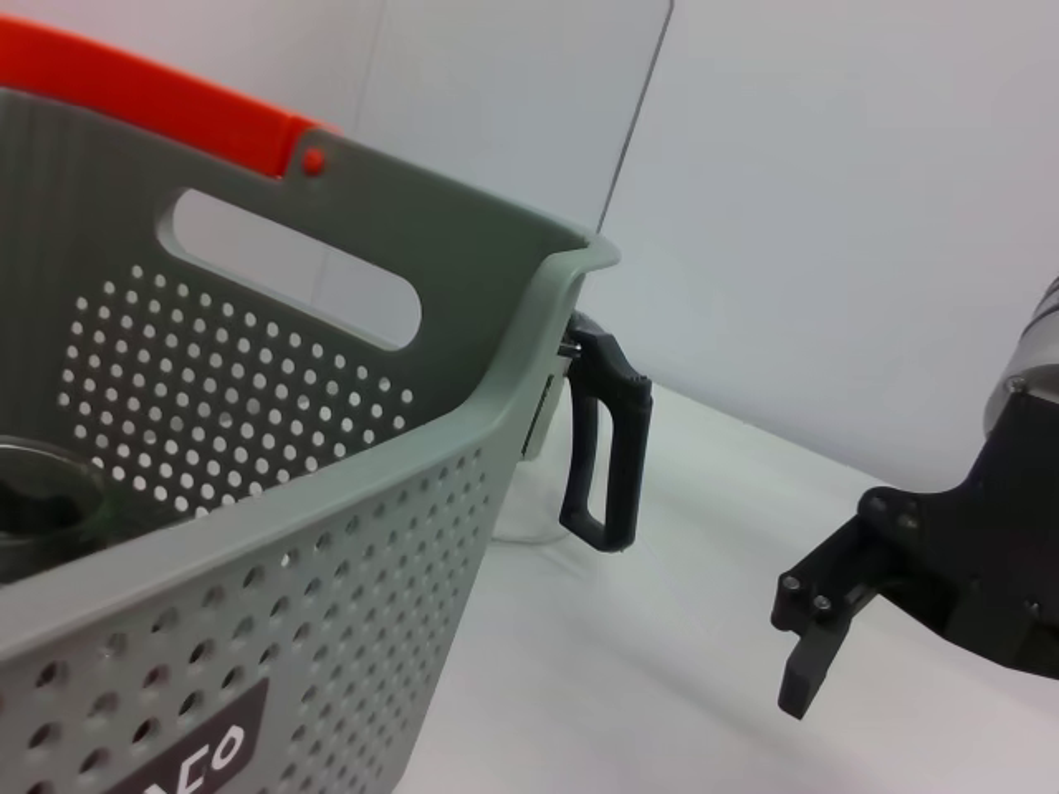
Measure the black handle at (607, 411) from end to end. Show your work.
Real size ≈ 10.9 cm
Edge pixels: (602, 549), (610, 335)
Size in the image = sqrt((610 - 602)^2 + (549 - 335)^2) = 214 px
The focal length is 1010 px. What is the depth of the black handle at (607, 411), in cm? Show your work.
Distance from the camera = focal length * real size / size in the image = 1010 * 10.9 / 214 = 51.4 cm
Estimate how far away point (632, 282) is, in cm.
90.0
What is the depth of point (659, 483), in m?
0.676
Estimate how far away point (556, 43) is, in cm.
71.9
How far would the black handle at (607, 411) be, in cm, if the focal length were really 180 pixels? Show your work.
Distance from the camera = focal length * real size / size in the image = 180 * 10.9 / 214 = 9.2 cm
